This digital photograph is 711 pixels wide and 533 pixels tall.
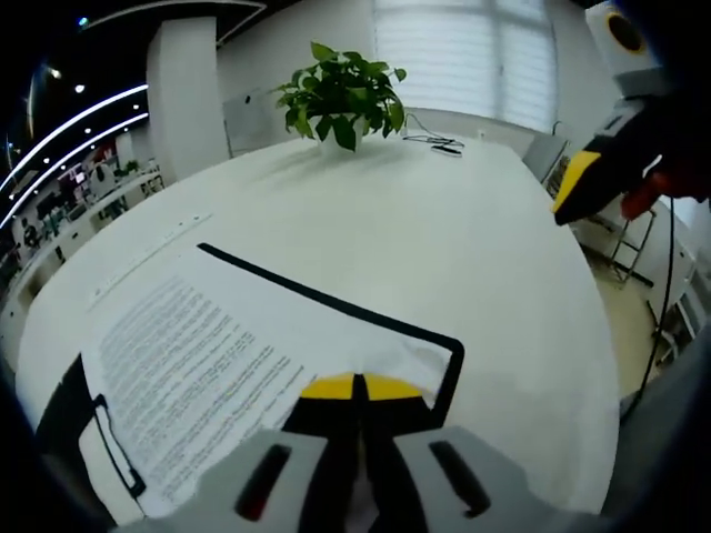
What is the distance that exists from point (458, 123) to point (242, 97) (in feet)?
8.679

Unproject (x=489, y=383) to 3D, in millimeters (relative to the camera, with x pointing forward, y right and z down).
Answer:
(119, 83, 75)

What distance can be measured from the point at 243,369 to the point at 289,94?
71.4 cm

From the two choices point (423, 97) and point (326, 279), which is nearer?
point (326, 279)

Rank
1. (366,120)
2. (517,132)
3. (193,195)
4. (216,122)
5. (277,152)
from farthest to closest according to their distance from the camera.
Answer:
(216,122), (517,132), (277,152), (366,120), (193,195)

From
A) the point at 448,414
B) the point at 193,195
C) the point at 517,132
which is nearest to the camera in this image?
the point at 448,414

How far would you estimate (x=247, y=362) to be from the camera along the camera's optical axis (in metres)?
0.125

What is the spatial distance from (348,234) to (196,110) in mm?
2794

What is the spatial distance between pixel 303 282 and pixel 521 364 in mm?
187

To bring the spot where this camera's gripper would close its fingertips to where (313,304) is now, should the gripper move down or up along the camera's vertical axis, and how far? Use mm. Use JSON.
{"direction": "up", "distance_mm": 31}

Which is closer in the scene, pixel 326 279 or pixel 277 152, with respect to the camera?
pixel 326 279

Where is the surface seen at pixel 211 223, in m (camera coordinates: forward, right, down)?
(0.313, -0.231, -0.068)

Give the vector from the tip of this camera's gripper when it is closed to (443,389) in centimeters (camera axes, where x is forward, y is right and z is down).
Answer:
(0.5, 4.8, 1.5)

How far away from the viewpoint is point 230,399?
0.104m

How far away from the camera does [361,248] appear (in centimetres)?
24.0

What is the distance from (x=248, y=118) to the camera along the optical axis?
237.8 centimetres

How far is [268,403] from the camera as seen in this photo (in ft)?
0.343

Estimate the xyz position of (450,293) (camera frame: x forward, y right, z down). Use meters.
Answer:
(0.185, 0.077, 0.023)

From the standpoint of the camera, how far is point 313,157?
0.645 m

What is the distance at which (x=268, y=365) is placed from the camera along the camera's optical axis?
0.124 metres

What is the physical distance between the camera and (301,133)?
0.708 meters

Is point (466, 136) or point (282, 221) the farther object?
point (466, 136)

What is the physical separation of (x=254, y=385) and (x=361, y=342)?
0.229ft

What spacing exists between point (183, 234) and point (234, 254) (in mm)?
152

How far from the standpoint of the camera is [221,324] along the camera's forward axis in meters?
0.147

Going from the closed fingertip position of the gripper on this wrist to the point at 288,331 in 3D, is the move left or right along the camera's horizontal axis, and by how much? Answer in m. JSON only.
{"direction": "left", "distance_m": 0.050}

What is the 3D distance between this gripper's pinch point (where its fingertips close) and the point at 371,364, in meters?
0.010
